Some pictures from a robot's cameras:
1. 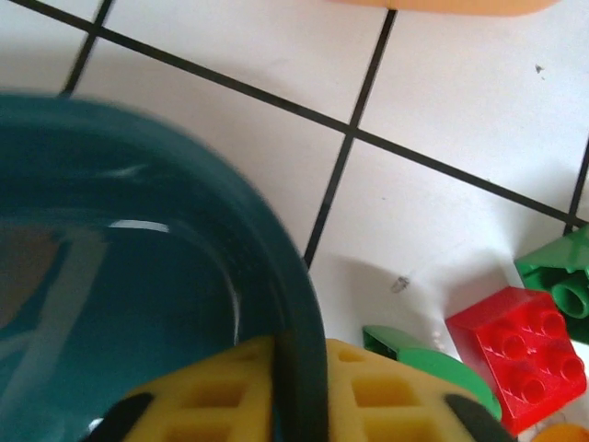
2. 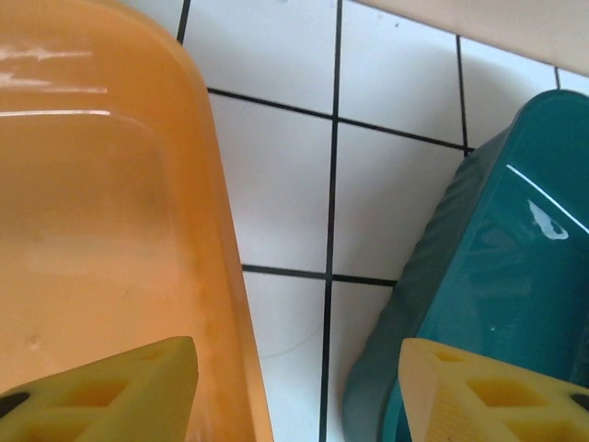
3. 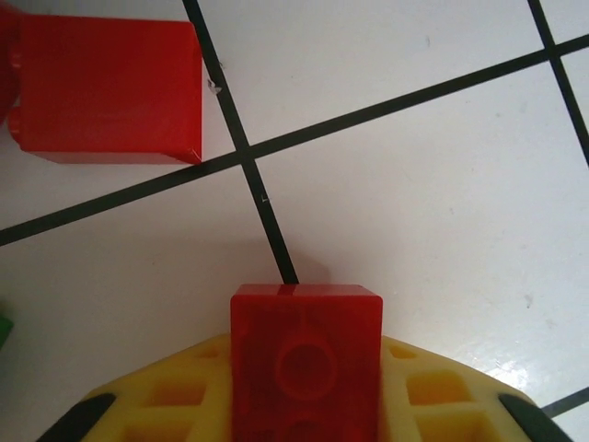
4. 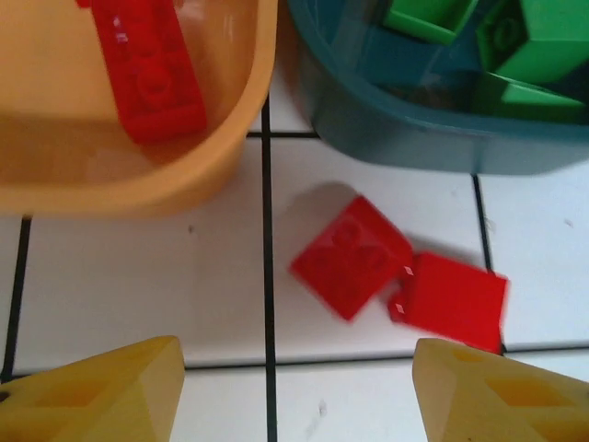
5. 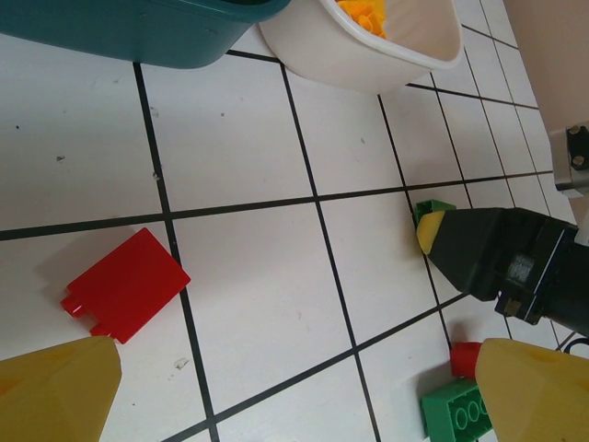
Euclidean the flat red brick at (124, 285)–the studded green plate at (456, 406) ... 9.0 in.
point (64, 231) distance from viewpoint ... 6.0 in.
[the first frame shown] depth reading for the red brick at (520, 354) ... 4.8 in.
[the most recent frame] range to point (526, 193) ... 17.7 in.
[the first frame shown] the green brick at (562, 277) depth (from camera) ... 5.1 in.
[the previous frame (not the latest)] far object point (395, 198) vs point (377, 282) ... Point (395, 198).
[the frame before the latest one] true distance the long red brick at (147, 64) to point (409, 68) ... 4.8 in.
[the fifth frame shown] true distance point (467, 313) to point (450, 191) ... 4.4 in.
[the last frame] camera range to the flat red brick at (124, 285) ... 5.9 in.
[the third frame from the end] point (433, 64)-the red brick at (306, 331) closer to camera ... The red brick at (306, 331).
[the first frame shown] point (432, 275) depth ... 5.5 in.
